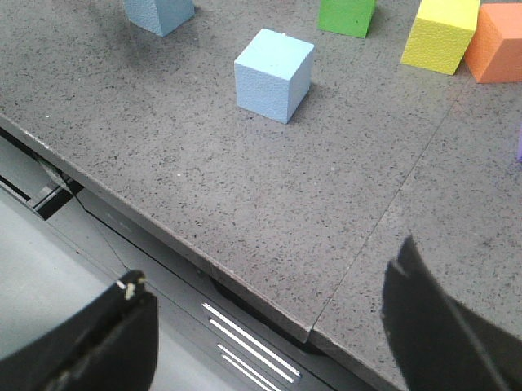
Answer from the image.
1. If the jaws kept going straight ahead, would they pass within 3 centimeters of the resting block at (272, 68)? Return a boolean.
false
2. Find the depth of the resting block at (272, 68). I need it in centimeters. Digits only.
37.8
